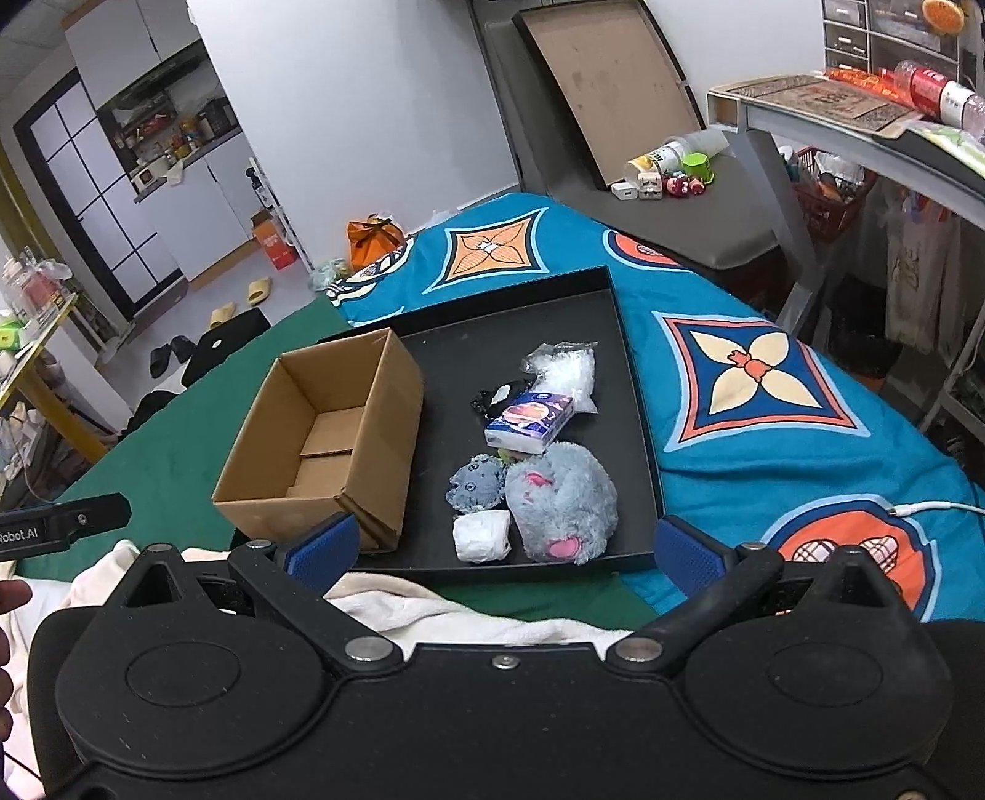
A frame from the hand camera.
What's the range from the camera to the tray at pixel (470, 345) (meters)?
About 0.535 meters
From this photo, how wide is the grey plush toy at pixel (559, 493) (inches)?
About 3.0 inches
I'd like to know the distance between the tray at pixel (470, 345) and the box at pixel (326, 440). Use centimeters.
About 19.8 centimeters
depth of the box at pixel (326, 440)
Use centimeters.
About 48.2 centimeters
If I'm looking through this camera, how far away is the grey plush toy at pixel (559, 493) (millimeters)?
About 306 millimeters
